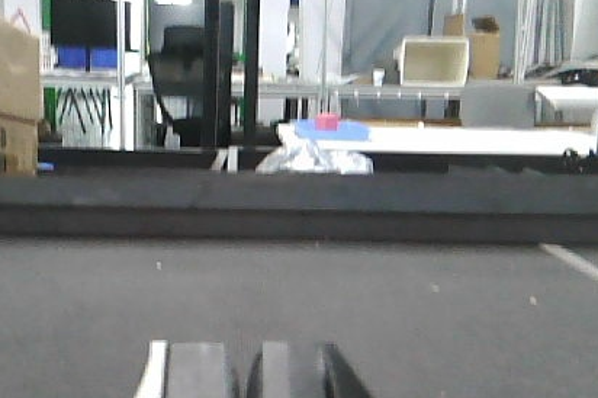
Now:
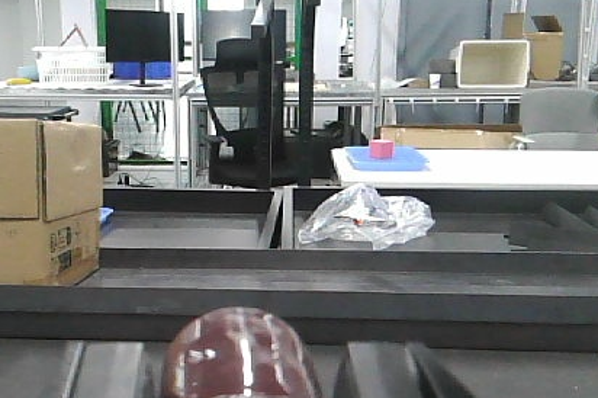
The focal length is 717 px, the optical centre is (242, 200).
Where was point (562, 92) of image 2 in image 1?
[499, 87]
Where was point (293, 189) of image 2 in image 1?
[238, 151]
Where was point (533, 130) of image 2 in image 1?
[472, 122]
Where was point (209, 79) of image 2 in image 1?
[156, 66]
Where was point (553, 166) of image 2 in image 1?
[491, 138]
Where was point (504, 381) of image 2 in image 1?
[442, 262]
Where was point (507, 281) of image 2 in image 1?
hidden
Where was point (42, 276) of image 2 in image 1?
out of view
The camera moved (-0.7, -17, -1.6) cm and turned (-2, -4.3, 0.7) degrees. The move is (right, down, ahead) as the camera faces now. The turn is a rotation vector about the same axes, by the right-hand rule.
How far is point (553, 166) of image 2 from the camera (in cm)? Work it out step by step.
Same point in image 1: (491, 138)
Lens distortion: small
Without the rotation = (491, 138) rotated by (2, 4.3, -0.7) degrees = (553, 107)
Parallax in y = 107 − 166 = -59 px
Pixels from centre = 107 − 200 = -93 px
Depth = (focal length × move down − pixels from centre × move ahead) / parallax = (717 × (-17) − (-93) × (-1.6)) / (-59) = (-12189 − 148.8) / (-59) = -12337.8 / (-59) = 209.1 cm
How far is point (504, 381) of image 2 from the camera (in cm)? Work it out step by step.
Same point in image 1: (442, 262)
Lens distortion: small
Without the rotation = (442, 262) rotated by (2, 4.3, -0.7) degrees = (501, 235)
Parallax in y = 235 − 381 = -146 px
Pixels from centre = 235 − 200 = 35 px
Depth = (focal length × move down − pixels from centre × move ahead) / parallax = (717 × (-17) − 35 × (-1.6)) / (-146) = (-12189 − (-56)) / (-146) = -12133 / (-146) = 83.1 cm
